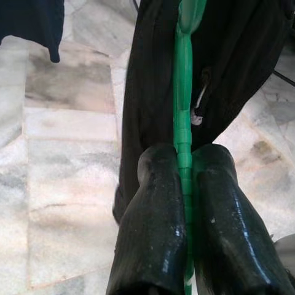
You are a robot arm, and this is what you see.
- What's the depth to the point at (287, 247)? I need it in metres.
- That's 0.32 metres.
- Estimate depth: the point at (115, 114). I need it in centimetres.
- I'd say 88 centimetres.
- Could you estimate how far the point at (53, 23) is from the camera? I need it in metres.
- Maybe 0.80 metres.
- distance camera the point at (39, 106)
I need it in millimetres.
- Close to 857 millimetres.
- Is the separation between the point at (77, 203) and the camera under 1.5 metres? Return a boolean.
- true
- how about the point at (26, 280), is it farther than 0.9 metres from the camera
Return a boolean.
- false
